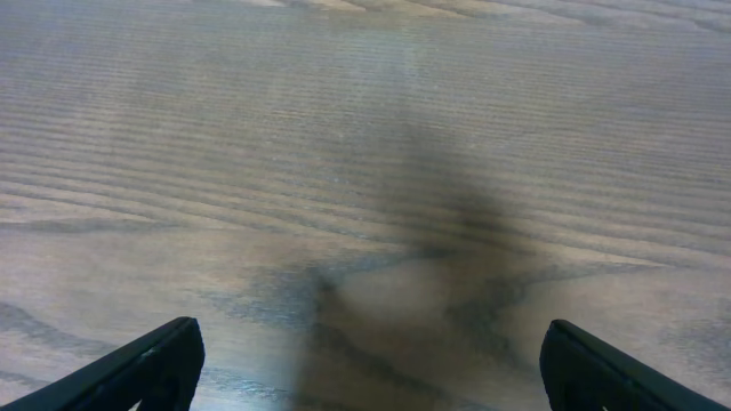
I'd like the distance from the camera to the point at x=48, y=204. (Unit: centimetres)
20.8 centimetres.

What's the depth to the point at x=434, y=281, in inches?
7.3 inches.

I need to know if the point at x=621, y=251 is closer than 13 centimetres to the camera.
No.

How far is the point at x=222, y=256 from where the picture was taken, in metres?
0.194 metres.

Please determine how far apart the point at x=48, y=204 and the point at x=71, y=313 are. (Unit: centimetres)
6.9 centimetres.

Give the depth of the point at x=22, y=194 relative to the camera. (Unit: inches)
8.3 inches.

